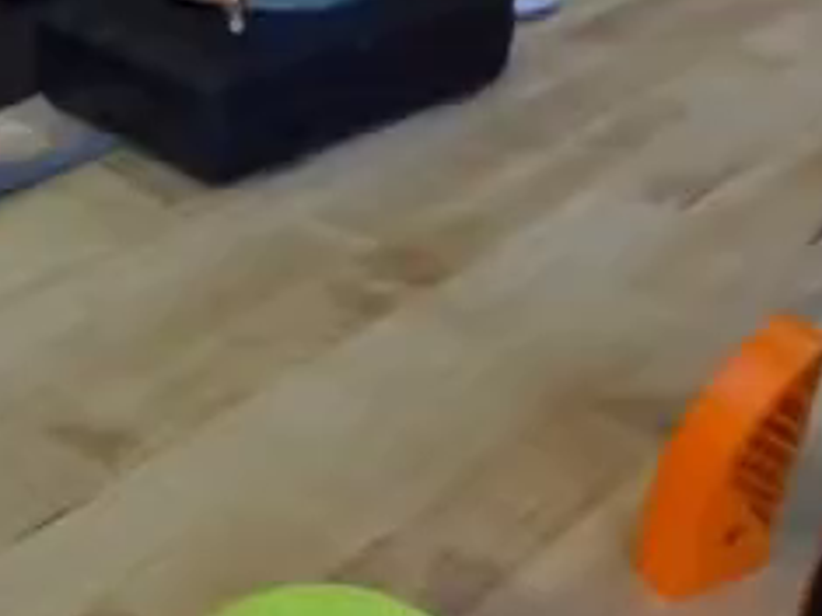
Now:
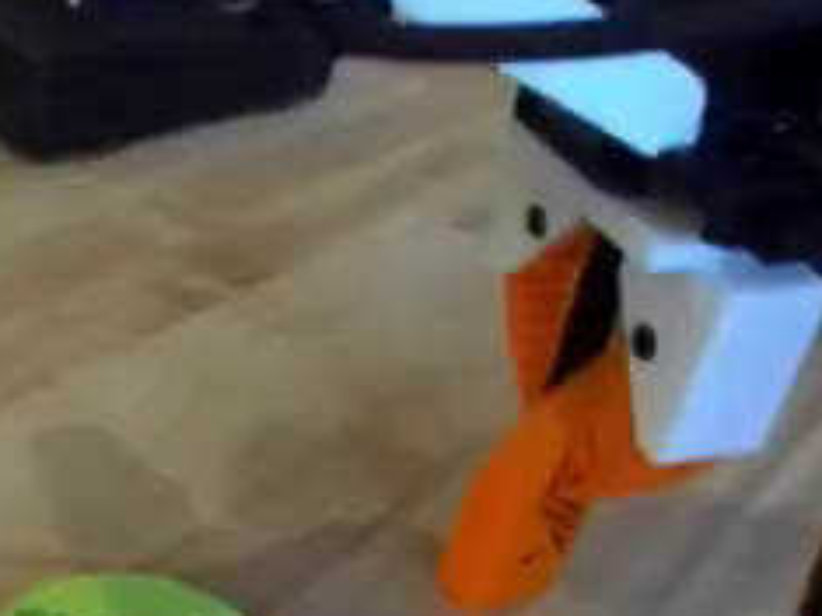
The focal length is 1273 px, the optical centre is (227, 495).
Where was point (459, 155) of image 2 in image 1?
[651, 122]
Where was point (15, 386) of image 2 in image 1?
[206, 409]
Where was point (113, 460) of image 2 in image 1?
[303, 473]
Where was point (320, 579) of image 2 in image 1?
[515, 575]
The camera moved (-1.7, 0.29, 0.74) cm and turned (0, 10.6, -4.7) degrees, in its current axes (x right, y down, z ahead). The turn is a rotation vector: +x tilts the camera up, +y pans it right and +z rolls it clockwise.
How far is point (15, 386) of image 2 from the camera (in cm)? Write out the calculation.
Match in image 1: (206, 409)
Lens distortion: small
Corrected for the turn = (206, 409) rotated by (0, -10.6, 4.7) degrees = (-25, 396)
Disparity in x = -25 - 15 = -40 px
Pixels from centre = -25 - 227 = -252 px
Depth = (focal length * move right - pixels from centre * move ahead) / disparity = (1273 * (-1.7) - (-252) * 0.74) / (-40) = (-2164.1 - (-186.48)) / (-40) = -1977.62 / (-40) = 49.4 cm
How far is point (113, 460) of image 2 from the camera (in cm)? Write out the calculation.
Match in image 1: (303, 473)
Lens distortion: small
Corrected for the turn = (303, 473) rotated by (0, -10.6, 4.7) degrees = (68, 469)
Disparity in x = 68 - 113 = -45 px
Pixels from centre = 68 - 227 = -159 px
Depth = (focal length * move right - pixels from centre * move ahead) / disparity = (1273 * (-1.7) - (-159) * 0.74) / (-45) = (-2164.1 - (-117.66)) / (-45) = -2046.44 / (-45) = 45.5 cm
